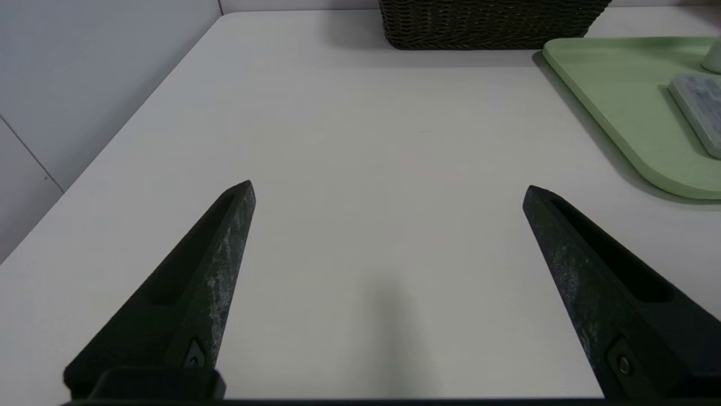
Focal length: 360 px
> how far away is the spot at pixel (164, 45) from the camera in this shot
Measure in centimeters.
About 41.2 cm.
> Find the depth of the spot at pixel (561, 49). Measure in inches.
The camera is 16.4 in from the spot at pixel (561, 49).
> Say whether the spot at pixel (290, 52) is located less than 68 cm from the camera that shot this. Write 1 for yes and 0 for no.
1
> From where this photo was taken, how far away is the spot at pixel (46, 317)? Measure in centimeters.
I'd say 18.9 cm.
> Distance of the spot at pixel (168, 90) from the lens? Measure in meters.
0.371 m, roughly.
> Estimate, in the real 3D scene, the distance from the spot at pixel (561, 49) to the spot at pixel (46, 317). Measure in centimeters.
It comes to 51.7 cm.
